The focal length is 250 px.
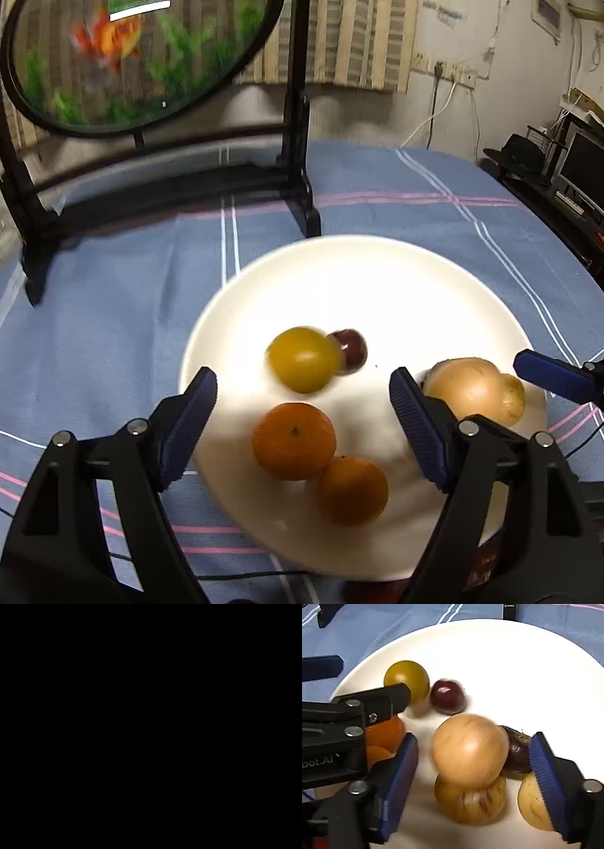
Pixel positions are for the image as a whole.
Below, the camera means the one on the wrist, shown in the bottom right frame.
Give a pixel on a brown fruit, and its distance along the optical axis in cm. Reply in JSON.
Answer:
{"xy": [471, 802], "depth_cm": 14.3}

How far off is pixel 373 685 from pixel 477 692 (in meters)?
0.10

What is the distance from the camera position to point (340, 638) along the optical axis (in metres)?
0.34

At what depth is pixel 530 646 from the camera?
0.23m

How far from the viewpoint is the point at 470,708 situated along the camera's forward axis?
22.4cm

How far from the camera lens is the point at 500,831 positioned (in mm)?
158

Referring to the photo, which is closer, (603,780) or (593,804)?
(593,804)

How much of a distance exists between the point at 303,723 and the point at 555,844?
0.482 feet

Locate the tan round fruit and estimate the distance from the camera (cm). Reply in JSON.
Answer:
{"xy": [469, 750], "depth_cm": 13.1}

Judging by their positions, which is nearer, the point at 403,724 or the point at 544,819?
the point at 544,819

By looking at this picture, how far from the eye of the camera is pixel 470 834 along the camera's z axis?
0.528 feet

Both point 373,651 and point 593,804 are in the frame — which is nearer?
point 593,804

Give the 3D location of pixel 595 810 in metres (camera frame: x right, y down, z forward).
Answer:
(0.042, 0.028, 0.066)

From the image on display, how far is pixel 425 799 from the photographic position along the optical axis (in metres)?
0.18

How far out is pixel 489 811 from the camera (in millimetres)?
142

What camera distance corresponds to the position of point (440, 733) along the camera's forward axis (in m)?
0.14

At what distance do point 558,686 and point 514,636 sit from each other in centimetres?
7.3

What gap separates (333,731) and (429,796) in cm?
10.8

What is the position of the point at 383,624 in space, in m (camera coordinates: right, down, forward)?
(-0.103, -0.143, 0.333)
